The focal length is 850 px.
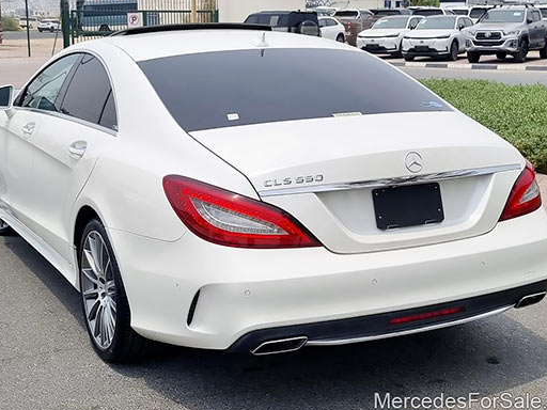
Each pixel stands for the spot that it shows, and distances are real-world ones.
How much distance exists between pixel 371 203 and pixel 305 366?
40.3 inches

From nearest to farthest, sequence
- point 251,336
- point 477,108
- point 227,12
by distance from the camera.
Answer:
point 251,336, point 477,108, point 227,12

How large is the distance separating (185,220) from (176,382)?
3.04 feet

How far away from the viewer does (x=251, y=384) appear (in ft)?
12.9

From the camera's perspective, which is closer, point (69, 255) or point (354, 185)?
point (354, 185)

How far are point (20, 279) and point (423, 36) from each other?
2411 cm

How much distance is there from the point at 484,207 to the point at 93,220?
1.85m

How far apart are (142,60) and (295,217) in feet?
4.88

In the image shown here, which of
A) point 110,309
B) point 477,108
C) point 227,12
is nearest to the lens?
point 110,309

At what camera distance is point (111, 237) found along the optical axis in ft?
12.7

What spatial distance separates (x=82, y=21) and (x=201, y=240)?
26201mm

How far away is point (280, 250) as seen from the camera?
338 centimetres

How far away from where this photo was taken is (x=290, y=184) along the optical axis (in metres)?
3.40

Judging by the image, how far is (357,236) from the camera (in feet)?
11.5

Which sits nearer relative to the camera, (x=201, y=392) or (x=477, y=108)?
(x=201, y=392)

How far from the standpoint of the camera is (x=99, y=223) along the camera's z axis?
13.3 ft

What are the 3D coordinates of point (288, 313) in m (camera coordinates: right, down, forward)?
(0.06, 0.43, 3.36)

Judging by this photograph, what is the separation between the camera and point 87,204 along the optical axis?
13.6 ft

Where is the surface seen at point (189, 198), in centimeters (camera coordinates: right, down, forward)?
(-34, -3, 346)

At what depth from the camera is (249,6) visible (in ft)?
109

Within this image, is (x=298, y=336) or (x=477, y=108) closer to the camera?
(x=298, y=336)

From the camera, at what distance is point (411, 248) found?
140 inches

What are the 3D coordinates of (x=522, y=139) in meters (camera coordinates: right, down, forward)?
(2.45, -0.65, 8.40)
